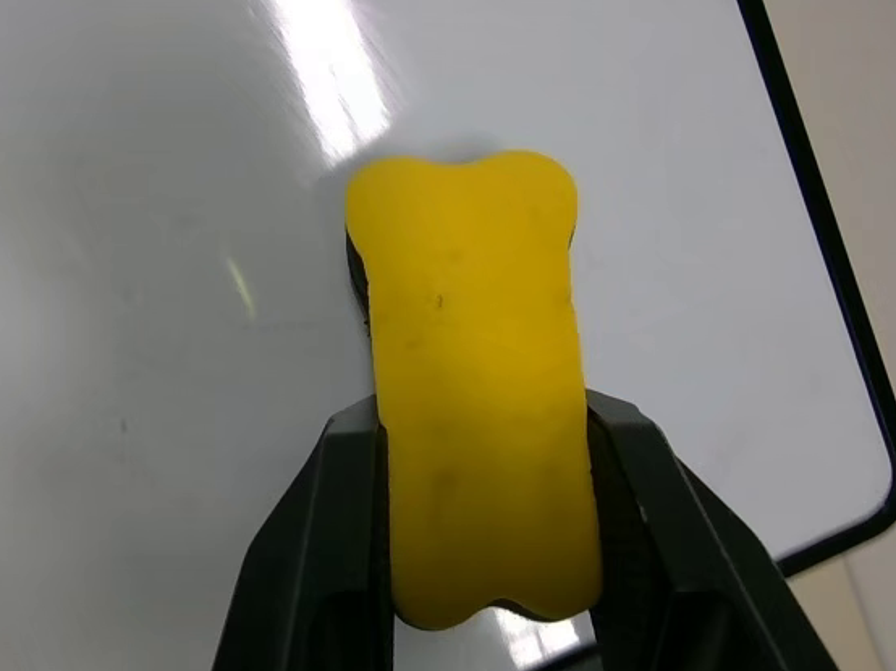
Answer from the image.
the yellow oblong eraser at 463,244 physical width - 27 millimetres
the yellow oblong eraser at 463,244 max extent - 59 millimetres
